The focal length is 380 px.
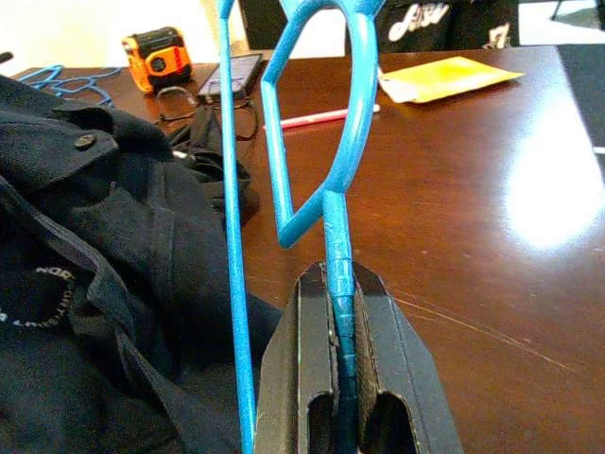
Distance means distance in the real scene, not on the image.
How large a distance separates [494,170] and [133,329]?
30.4 centimetres

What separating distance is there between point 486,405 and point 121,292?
18.0 centimetres

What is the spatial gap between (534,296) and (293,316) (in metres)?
0.209

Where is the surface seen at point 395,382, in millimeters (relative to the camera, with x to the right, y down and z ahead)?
(16, 28, 66)

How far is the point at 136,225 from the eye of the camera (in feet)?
0.647

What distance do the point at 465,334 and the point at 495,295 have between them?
3.6 centimetres

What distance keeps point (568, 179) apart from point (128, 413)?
346 mm

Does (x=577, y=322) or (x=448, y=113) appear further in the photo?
(x=448, y=113)

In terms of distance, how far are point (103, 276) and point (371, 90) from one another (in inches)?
4.95

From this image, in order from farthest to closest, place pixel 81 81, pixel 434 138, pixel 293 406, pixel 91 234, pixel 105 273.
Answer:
pixel 81 81
pixel 434 138
pixel 91 234
pixel 105 273
pixel 293 406

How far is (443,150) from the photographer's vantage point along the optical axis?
362mm

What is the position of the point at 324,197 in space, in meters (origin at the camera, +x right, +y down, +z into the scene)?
(0.006, -0.007, 0.106)

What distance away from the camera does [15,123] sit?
0.619ft

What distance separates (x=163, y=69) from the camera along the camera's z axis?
57.6 centimetres

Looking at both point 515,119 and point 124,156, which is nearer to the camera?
point 124,156

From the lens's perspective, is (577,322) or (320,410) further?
(577,322)

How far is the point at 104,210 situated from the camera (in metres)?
0.194

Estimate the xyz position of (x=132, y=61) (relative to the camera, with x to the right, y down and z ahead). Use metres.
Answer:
(-0.253, -0.240, 0.574)

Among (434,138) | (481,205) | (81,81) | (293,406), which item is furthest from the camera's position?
(81,81)

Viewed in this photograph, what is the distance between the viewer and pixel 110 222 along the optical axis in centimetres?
19.3

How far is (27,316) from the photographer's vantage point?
169 millimetres

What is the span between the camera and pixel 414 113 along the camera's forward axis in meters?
0.425

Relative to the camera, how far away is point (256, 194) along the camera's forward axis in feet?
1.129
